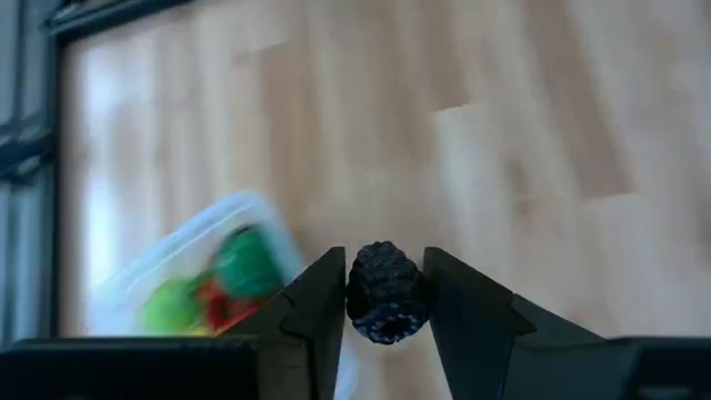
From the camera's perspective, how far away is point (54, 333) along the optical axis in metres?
0.360

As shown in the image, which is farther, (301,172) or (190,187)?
(190,187)

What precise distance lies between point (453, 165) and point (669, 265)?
0.556ft

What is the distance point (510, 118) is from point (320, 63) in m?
0.183

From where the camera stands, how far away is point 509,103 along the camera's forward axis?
30.2 centimetres

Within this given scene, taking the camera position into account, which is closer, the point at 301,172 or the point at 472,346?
the point at 472,346

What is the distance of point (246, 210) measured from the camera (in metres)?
0.340

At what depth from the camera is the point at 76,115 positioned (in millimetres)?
411

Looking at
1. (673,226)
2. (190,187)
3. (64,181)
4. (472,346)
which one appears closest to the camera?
(472,346)

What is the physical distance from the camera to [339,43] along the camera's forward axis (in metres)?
0.348

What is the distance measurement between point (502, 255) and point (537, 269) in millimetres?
27

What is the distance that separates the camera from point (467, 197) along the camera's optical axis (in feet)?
0.972

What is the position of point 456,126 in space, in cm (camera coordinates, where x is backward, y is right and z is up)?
(-30.9, 8.4, 6.6)

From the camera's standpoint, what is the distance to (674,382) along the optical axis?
3.6 centimetres

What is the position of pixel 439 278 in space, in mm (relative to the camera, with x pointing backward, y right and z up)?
(-90, 20, -19)

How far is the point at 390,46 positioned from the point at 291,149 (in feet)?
0.439

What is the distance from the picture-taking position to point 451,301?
0.082m

